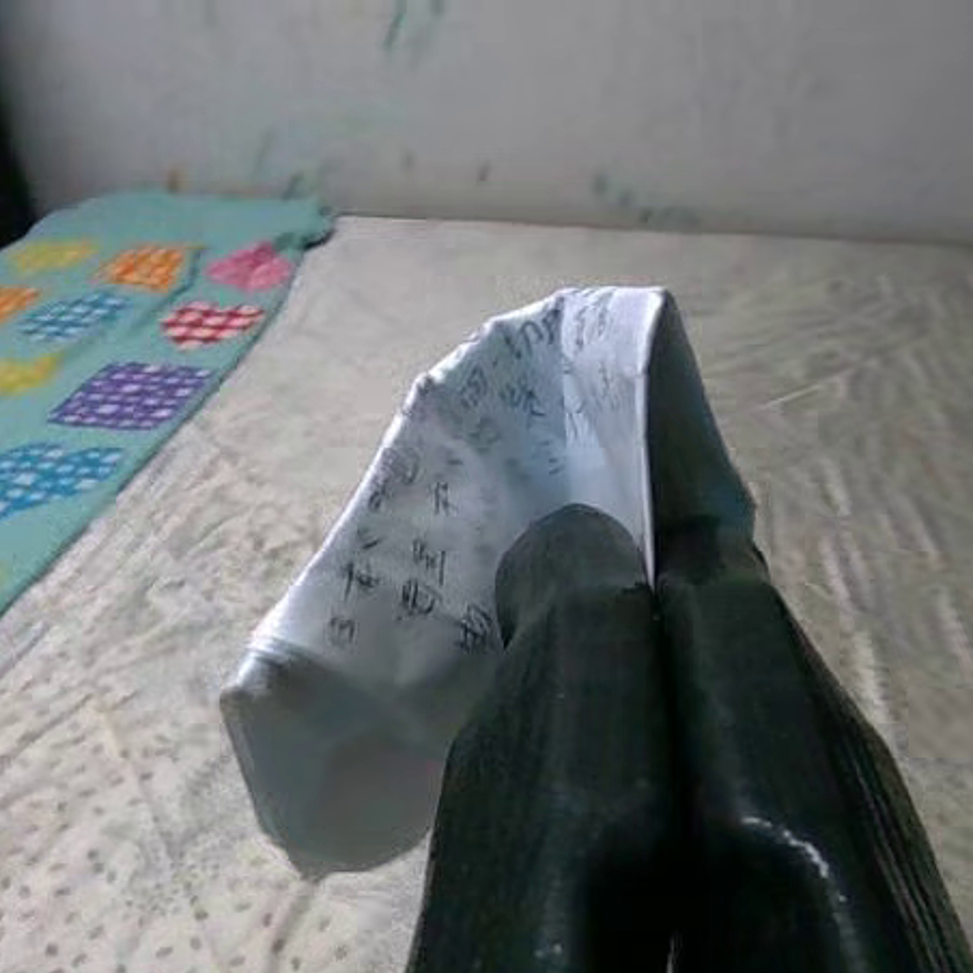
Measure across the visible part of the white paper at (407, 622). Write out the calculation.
Real span: about 6.9 cm
Edges: (254, 807), (657, 322)
Span in pixels = sqrt((657 - 254)^2 + (807 - 322)^2) = 631 px
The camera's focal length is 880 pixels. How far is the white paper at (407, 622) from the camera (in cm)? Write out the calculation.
Distance = focal length * real span / span in pixels = 880 * 6.9 / 631 = 9.6 cm
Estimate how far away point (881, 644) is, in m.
0.65
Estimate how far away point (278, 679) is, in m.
0.08
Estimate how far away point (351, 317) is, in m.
1.10
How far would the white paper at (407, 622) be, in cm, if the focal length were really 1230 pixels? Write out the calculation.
Distance = focal length * real span / span in pixels = 1230 * 6.9 / 631 = 13.5 cm
